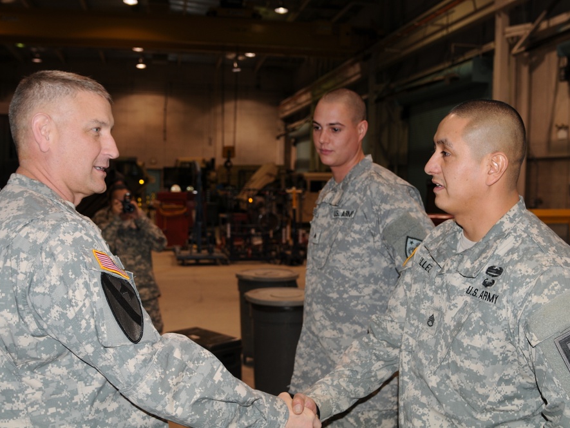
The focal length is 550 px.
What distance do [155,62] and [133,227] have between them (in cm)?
1808

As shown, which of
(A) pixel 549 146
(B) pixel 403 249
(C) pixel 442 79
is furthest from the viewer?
(C) pixel 442 79

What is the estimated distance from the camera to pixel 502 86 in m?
7.93

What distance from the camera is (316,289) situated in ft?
9.13

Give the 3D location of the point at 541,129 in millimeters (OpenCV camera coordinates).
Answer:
(3640, -1193, 7872)

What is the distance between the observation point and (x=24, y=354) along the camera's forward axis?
1370mm

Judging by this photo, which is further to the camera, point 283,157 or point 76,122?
point 283,157

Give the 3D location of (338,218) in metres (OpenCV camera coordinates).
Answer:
(0.27, 0.02, 2.75)

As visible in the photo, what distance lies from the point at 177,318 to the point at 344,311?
16.4 ft

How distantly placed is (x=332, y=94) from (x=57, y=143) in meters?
1.64

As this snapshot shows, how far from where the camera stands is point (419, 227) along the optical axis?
251 centimetres

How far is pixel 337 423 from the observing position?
2564 millimetres

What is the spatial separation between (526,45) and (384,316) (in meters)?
7.04

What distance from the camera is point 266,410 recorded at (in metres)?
1.80

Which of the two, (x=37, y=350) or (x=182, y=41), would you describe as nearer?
(x=37, y=350)

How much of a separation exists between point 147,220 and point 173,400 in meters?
3.73

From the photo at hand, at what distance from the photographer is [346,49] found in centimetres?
1265

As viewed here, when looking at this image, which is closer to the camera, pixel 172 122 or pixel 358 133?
pixel 358 133

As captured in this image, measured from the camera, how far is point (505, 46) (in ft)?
26.2

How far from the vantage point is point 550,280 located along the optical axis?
1449mm

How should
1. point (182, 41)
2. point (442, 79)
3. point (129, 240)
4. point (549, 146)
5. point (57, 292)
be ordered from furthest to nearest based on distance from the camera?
1. point (182, 41)
2. point (442, 79)
3. point (549, 146)
4. point (129, 240)
5. point (57, 292)

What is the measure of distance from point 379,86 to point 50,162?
39.3ft

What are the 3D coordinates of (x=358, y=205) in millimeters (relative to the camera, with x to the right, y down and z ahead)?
(356, -39, 2687)
